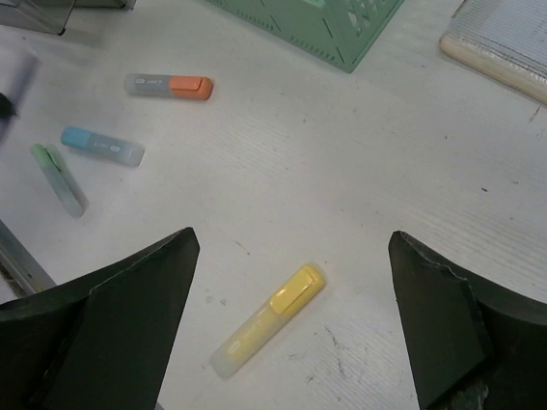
**If a vertical line is drawn on the image halfway between the blue highlighter at (119,150) and the yellow highlighter at (303,286), is the yellow highlighter at (303,286) to its right or left?
1) left 2) right**
2)

**Starting above the yellow highlighter at (303,286), does the gripper need to move right in the image to reach the blue highlighter at (119,150)?
1) no 2) yes**
1)

